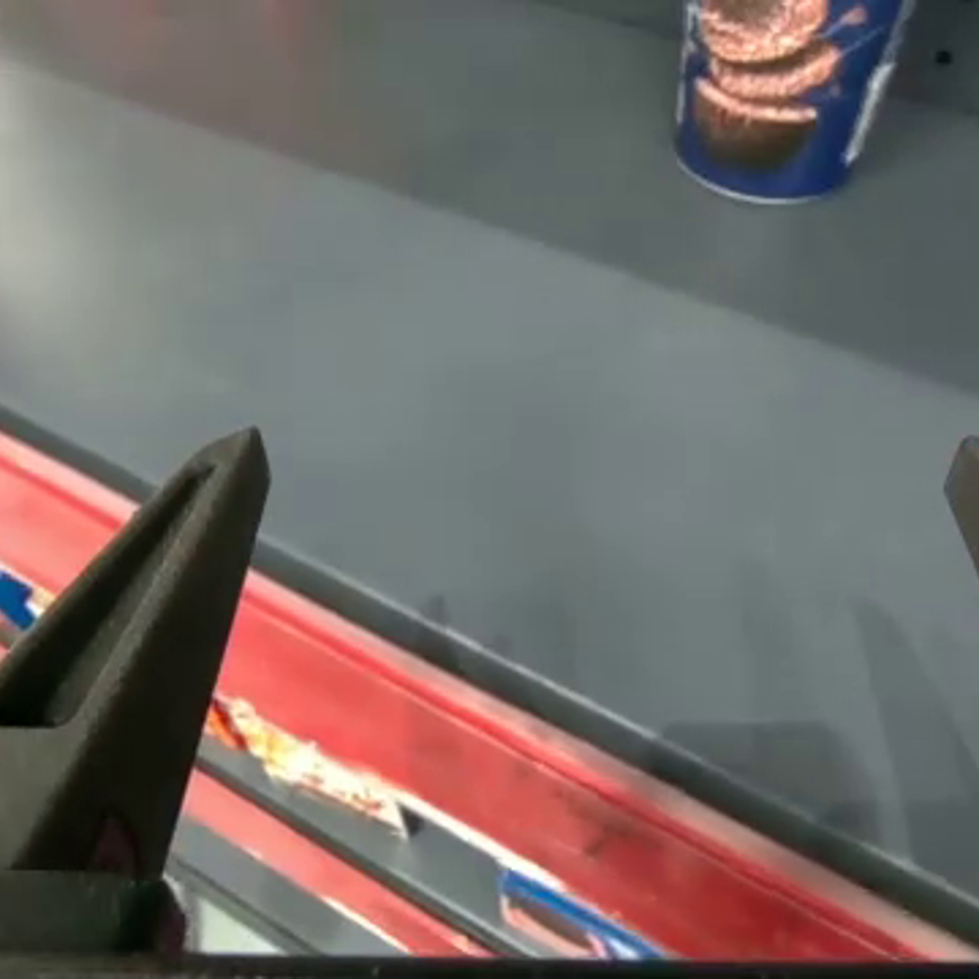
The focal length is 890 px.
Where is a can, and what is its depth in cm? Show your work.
Pixel: (787, 58)
Edge pixels: (678, 100), (879, 100)
Size in pixels = 879 - 678 = 201 px
Real size ≈ 7.0 cm
Depth = focal length × real size / size in pixels = 890 × 7.0 / 201 = 31.0 cm
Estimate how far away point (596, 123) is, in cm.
36.0
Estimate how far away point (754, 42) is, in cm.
28.9
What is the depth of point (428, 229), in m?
0.317
